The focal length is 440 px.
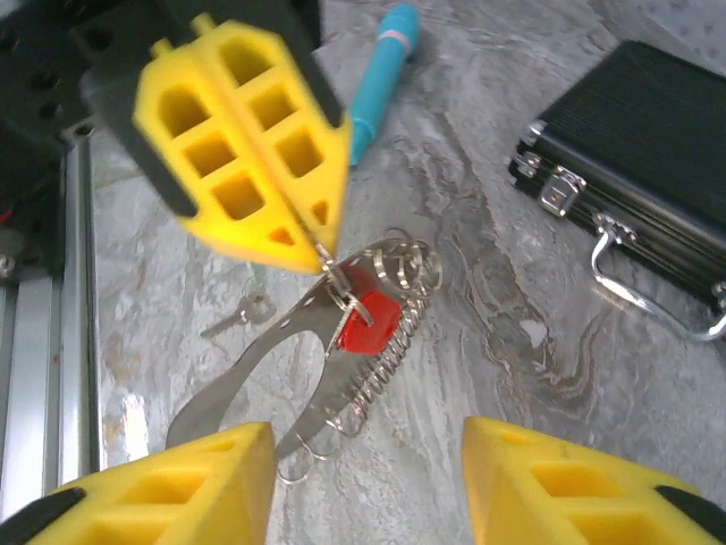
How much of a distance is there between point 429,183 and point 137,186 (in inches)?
9.94

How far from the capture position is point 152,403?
10.87 inches

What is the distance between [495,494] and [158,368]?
0.271 meters

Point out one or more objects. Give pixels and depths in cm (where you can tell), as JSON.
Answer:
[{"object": "thin grey metal keyring", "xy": [337, 276]}, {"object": "case", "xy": [635, 136], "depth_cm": 34.7}, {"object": "loose silvery key", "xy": [242, 315], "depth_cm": 31.4}]

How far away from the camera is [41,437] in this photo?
263 millimetres

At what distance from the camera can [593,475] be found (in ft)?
0.223

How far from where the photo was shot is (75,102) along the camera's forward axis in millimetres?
122

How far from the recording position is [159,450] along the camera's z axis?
10.30 inches

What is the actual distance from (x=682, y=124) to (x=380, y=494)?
1.211 feet

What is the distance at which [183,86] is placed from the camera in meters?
0.103

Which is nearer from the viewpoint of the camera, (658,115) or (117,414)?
(117,414)

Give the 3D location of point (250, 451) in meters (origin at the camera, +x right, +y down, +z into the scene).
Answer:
(-0.020, 0.031, 0.076)

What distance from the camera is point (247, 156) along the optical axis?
0.107 m

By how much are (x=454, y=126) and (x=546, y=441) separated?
16.11 inches

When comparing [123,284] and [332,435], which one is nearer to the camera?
[332,435]

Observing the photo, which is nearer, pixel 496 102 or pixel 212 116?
pixel 212 116

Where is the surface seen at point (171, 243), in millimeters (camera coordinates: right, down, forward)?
(-151, -23, 345)

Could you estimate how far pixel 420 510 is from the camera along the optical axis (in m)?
0.251
